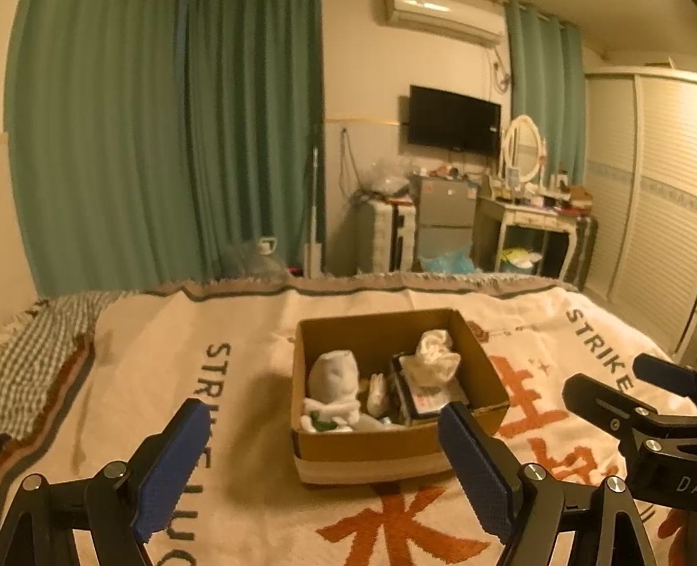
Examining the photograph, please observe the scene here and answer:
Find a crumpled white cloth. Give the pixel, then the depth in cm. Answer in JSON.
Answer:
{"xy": [432, 359], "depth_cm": 36.5}

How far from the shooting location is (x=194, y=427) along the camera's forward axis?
0.097 meters

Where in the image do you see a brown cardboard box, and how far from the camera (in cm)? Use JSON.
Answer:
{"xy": [366, 445], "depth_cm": 25.7}

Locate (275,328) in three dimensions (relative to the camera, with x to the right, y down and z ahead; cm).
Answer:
(-12.1, 7.4, 52.4)

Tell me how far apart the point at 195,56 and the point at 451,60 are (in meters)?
1.743

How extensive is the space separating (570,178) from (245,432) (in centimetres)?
297.5

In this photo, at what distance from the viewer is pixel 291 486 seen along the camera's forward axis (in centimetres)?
29.8

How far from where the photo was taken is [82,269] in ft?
2.768

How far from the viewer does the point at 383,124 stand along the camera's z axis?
2005 millimetres

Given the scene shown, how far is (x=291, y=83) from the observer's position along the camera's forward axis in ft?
6.057

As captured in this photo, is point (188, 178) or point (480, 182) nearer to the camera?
point (188, 178)

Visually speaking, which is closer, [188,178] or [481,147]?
[188,178]

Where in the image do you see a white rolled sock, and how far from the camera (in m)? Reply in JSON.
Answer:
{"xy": [333, 376], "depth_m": 0.370}

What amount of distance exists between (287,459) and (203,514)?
0.393 ft

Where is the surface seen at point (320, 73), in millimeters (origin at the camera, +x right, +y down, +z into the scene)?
(-150, -1405, 1827)

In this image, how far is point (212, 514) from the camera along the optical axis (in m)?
0.257

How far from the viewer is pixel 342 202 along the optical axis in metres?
2.180

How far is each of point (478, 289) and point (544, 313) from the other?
0.167 metres

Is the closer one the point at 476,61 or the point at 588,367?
the point at 588,367

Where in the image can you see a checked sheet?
(25,353)

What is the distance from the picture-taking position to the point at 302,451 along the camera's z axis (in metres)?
0.258
